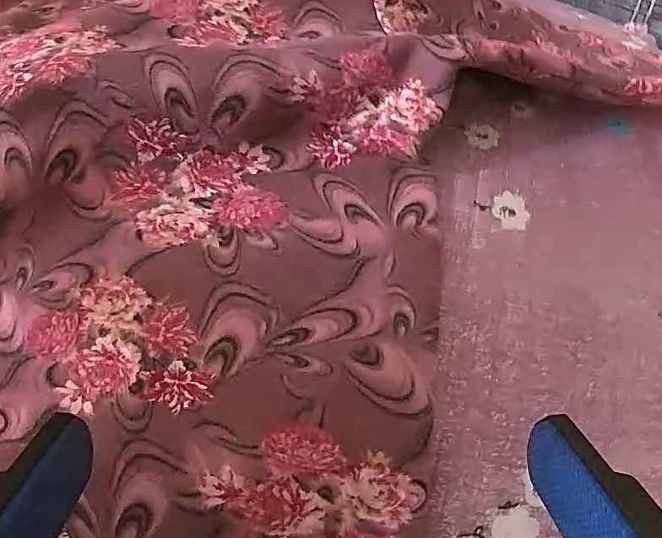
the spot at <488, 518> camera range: 6.1 in.
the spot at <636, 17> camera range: 17.2 in.
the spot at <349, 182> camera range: 8.3 in.
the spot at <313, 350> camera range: 6.9 in.
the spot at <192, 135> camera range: 8.0 in.
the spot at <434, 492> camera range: 6.3 in.
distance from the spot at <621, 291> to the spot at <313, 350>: 5.4 in.
